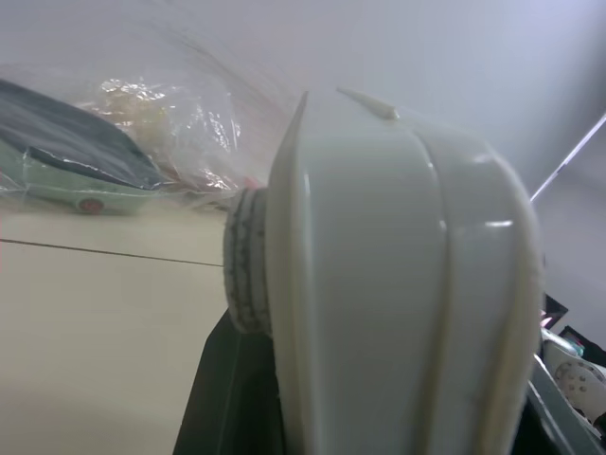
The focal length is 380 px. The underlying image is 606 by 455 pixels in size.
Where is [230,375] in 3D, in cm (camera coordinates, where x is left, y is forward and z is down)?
(1.2, 6.1, 2.4)

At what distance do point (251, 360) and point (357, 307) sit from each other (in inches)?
0.87

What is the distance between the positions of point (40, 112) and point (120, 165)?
0.086m

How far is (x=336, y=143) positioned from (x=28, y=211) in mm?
338

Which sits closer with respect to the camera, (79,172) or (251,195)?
(251,195)

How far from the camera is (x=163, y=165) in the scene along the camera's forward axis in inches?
18.41

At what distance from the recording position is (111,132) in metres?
0.430

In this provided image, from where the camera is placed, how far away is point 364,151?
0.061 metres

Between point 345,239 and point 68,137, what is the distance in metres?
0.396

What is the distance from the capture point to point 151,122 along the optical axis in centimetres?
49.8

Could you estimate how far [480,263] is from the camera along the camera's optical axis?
0.053 meters

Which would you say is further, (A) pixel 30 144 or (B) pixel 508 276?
(A) pixel 30 144

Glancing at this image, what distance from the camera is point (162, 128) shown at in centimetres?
50.8

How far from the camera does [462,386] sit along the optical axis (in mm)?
56

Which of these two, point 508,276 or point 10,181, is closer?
point 508,276

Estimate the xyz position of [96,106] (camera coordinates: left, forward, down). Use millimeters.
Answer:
(261, 467, -155)

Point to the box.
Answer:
(398, 284)

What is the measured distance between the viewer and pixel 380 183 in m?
0.057
